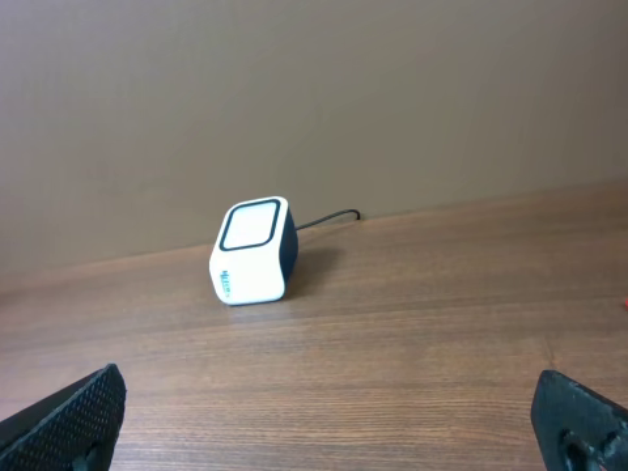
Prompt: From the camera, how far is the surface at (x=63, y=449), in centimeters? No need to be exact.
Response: 8 cm

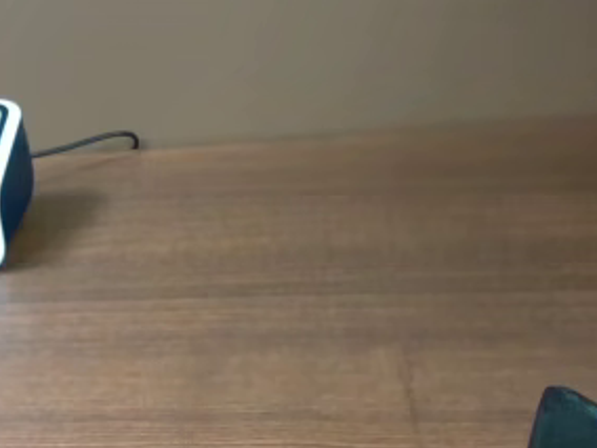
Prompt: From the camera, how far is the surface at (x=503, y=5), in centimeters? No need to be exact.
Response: 58 cm

